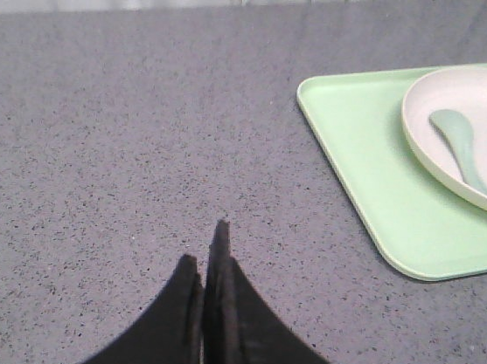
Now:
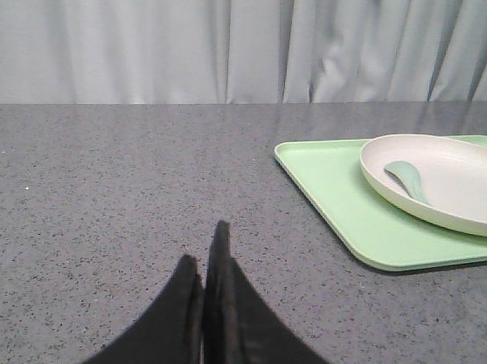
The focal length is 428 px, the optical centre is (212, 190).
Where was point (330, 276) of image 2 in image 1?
[353, 285]
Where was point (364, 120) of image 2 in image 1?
[409, 31]
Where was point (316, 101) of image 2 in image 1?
[352, 1]
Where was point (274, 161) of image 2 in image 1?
[296, 106]
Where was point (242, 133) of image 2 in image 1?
[258, 58]
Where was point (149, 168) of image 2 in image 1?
[144, 118]
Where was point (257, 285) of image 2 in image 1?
[267, 299]
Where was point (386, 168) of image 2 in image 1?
[431, 118]
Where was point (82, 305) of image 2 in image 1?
[67, 334]
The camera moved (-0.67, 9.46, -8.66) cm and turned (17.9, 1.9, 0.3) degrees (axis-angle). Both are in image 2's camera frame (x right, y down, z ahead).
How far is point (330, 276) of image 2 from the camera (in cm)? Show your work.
Same point in image 1: (353, 285)
Lens distortion: small
Corrected for the turn = (353, 285) rotated by (-17.9, -1.9, -0.3) degrees = (356, 438)
Parallax in y = 438 - 276 = 162 px
Pixels from centre = 438 - 190 = 248 px
Depth = (focal length * move down - pixels from centre * move ahead) / parallax = (428 * 9.46 - 248 * (-8.66)) / 162 = (4048.88 - (-2147.68)) / 162 = 6196.56 / 162 = 38.3 cm
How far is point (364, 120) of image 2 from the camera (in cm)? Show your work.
Same point in image 1: (409, 31)
Lens distortion: small
Corrected for the turn = (409, 31) rotated by (-17.9, -1.9, -0.3) degrees = (380, 172)
Parallax in y = 172 - 120 = 52 px
Pixels from centre = 172 - 190 = -18 px
Depth = (focal length * move down - pixels from centre * move ahead) / parallax = (428 * 9.46 - (-18) * (-8.66)) / 52 = (4048.88 - 155.88) / 52 = 3893 / 52 = 74.9 cm
